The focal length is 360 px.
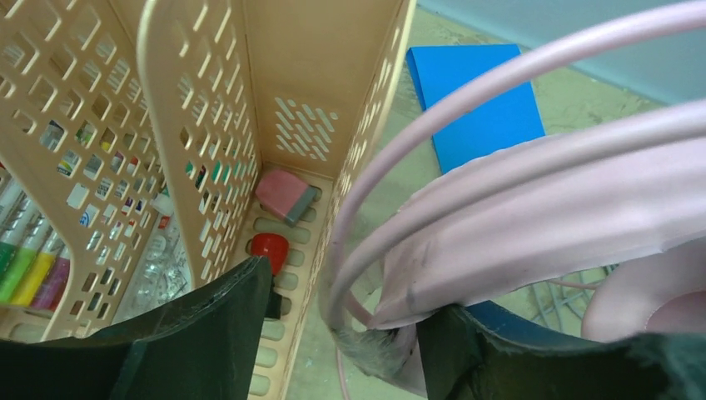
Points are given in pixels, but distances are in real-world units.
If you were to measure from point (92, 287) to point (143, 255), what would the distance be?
62 millimetres

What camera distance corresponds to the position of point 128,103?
0.813 feet

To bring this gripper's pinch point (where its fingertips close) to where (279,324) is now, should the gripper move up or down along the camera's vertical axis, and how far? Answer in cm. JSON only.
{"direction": "down", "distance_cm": 8.9}

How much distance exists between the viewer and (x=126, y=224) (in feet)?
0.951

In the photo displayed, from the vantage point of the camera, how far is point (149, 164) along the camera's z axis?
0.991ft

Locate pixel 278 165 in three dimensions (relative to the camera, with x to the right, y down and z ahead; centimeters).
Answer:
(-8.3, -3.9, 37.2)

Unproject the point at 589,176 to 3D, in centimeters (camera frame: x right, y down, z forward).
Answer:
(4.6, -0.5, 7.1)

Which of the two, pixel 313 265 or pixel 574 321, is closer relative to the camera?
pixel 313 265

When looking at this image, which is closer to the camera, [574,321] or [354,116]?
[354,116]

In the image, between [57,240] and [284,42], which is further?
[57,240]

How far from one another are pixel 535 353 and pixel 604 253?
0.036 m

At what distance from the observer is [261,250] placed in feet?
1.076

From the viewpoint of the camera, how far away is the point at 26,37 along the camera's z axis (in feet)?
0.524

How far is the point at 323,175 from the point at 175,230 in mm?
151

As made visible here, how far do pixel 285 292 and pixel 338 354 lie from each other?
7.8 cm

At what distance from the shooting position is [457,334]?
3.26 inches

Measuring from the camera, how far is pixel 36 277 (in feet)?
0.874

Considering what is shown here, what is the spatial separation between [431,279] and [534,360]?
4.3 cm

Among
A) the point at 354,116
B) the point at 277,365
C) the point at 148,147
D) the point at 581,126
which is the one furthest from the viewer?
the point at 581,126

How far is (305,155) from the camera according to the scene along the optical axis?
13.39 inches

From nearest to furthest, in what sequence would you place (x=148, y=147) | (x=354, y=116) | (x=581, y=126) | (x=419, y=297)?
(x=419, y=297) → (x=354, y=116) → (x=148, y=147) → (x=581, y=126)

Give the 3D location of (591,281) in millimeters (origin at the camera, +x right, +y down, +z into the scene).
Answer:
(278, 93, 422)

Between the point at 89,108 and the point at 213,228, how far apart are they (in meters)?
0.102

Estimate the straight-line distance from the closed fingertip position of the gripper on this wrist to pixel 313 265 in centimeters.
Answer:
20.1

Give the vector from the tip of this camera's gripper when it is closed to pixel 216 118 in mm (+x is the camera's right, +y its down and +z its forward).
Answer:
(-70, -72, 48)

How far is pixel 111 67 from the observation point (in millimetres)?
219

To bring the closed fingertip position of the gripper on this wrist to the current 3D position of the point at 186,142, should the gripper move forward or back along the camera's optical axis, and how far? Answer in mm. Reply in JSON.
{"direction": "forward", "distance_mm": 32}
